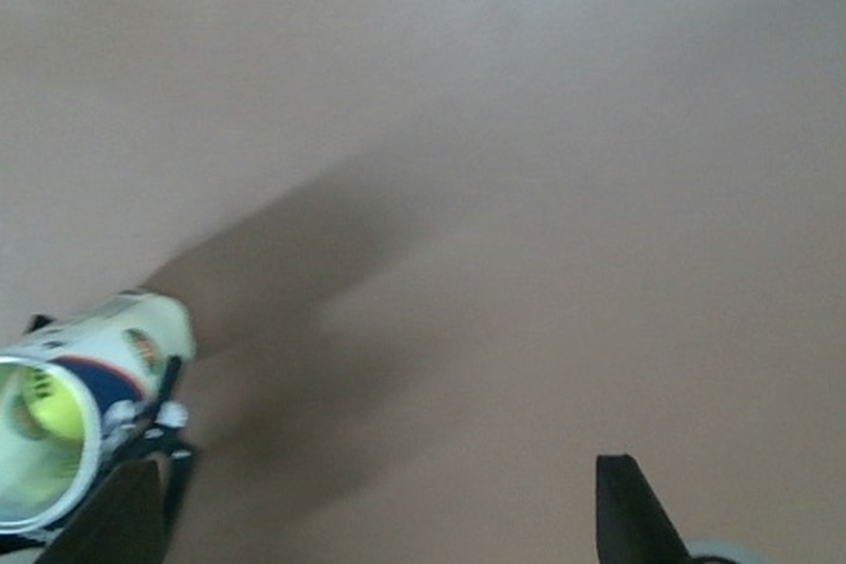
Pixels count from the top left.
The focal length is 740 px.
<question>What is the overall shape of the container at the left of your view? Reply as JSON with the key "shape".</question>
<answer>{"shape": "cylinder"}</answer>
<question>Is the tube at <130, 334> located at the right of the gripper, in this picture?</question>
<answer>no</answer>
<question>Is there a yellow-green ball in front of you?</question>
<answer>Yes, there is.</answer>
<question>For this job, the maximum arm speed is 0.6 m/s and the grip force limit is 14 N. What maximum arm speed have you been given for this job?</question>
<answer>The maximum arm speed is 0.6 m/s.</answer>
<question>I need the approach-axis distance from the fingertips to the tube at <130, 334>.</question>
<answer>Close to 9.2in.</answer>
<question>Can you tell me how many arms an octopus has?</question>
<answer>An octopus has eight arms.</answer>
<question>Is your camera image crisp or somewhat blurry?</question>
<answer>Somewhat blurry.</answer>
